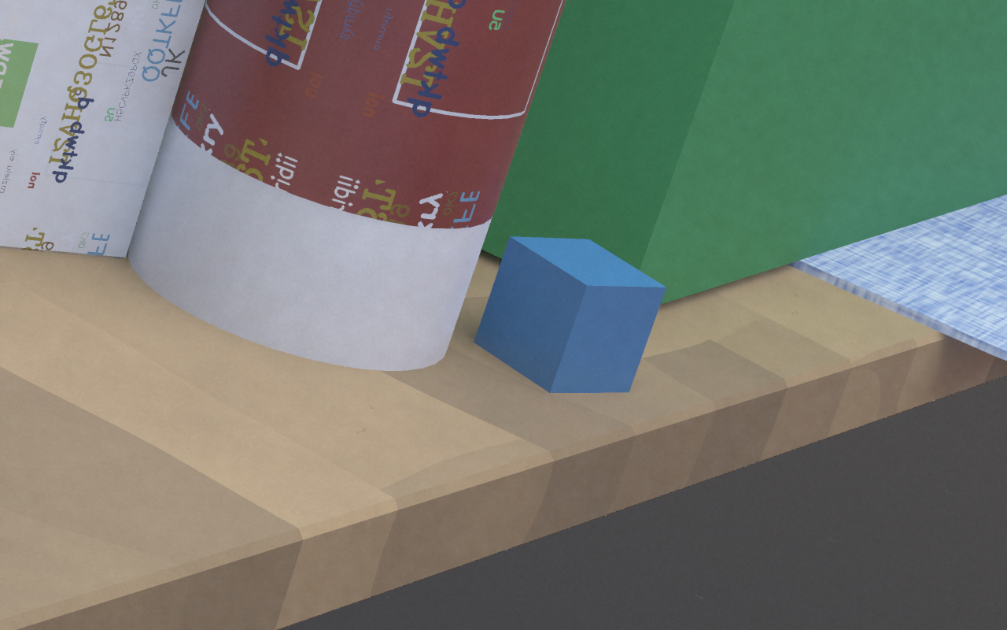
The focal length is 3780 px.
depth to the surface at (944,203) ... 130.4 cm
the surface at (867,516) → the block seen at (569,315) length ... 282.2 cm
the surface at (867,516) vs the block seen at (569,315) closest ... the block seen at (569,315)
camera-nearest of the surface at (477,581) and the surface at (818,281) ... the surface at (818,281)
the surface at (356,202) camera range ... 94.4 cm
the surface at (867,91) camera depth ... 117.8 cm
the surface at (373,190) camera distance ... 94.3 cm
the surface at (867,91) distance from the surface at (356,202) ... 28.2 cm
